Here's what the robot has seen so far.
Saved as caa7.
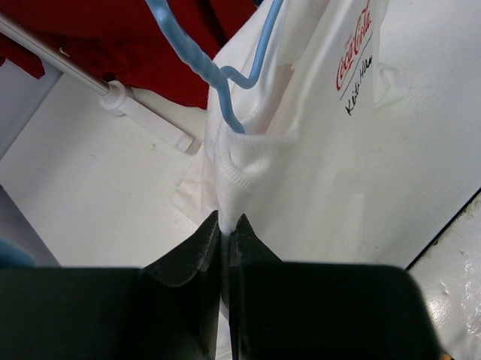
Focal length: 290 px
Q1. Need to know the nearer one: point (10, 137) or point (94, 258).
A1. Point (94, 258)

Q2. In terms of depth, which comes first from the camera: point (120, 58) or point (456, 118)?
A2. Point (456, 118)

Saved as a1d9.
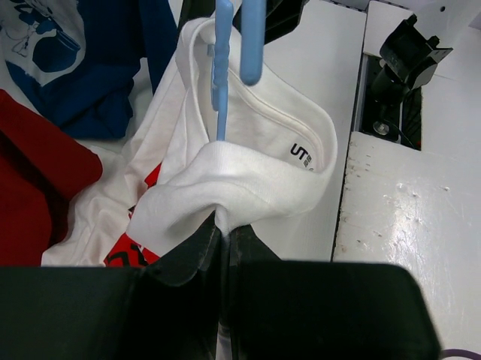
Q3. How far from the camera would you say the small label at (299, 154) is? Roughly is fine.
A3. Approx. 20 cm

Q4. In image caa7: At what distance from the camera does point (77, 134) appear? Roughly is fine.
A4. Approx. 57 cm

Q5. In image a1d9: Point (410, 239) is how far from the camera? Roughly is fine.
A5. Approx. 44 cm

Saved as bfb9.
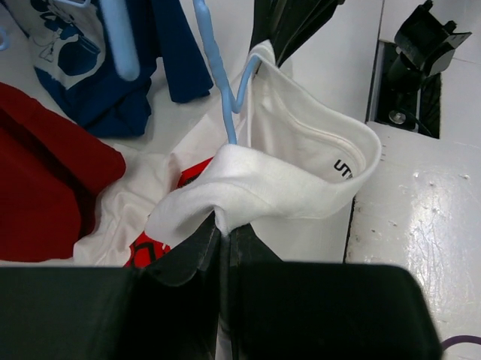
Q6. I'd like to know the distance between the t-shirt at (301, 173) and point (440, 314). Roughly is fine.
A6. Approx. 41 cm

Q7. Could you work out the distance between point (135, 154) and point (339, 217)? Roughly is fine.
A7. Approx. 33 cm

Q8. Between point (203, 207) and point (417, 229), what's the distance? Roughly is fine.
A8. Approx. 44 cm

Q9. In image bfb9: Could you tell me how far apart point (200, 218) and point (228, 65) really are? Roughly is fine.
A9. Approx. 49 cm

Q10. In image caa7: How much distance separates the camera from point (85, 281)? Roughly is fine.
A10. Approx. 3 cm

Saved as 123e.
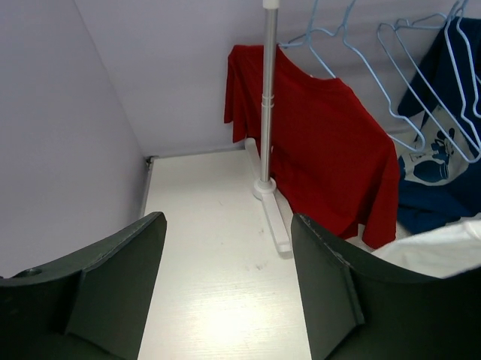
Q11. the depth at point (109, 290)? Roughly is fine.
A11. Approx. 9 cm

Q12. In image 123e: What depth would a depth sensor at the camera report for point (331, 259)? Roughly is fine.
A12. Approx. 9 cm

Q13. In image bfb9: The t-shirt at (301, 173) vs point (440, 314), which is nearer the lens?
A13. The t-shirt at (301, 173)

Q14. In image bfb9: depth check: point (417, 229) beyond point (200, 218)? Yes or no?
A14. Yes

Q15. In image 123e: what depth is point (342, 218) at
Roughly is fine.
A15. Approx. 60 cm

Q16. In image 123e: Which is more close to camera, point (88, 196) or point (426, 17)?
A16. Point (88, 196)

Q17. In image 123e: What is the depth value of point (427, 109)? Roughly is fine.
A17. Approx. 73 cm

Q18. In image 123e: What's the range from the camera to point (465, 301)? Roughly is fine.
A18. Approx. 4 cm

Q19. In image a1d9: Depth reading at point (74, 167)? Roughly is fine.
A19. Approx. 35 cm

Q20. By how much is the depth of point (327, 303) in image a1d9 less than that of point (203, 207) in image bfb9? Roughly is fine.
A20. 9 cm

